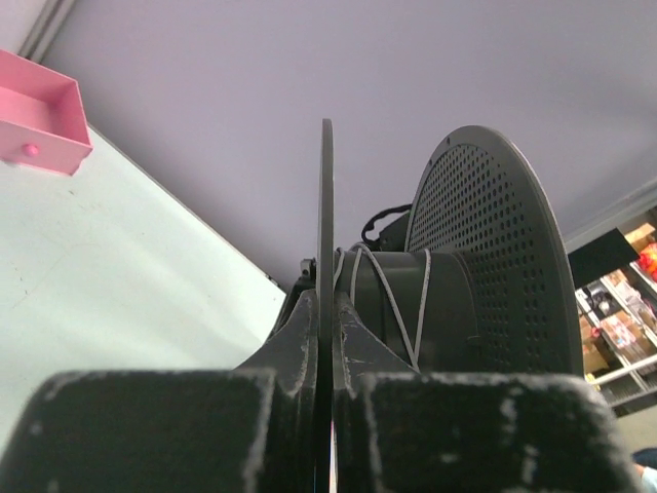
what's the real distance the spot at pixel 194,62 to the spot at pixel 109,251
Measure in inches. about 15.6 inches
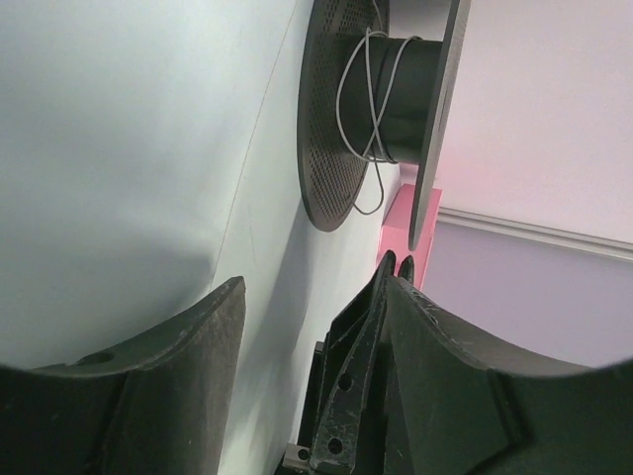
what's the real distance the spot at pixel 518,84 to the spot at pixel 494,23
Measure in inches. about 3.5 inches
